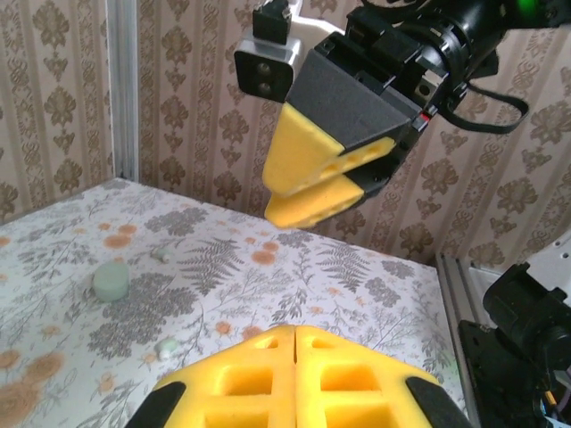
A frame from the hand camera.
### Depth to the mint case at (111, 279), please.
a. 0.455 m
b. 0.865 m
a.

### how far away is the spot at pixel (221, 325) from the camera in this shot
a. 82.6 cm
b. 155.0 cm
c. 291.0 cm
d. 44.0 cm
d.

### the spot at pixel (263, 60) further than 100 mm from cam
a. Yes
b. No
a.

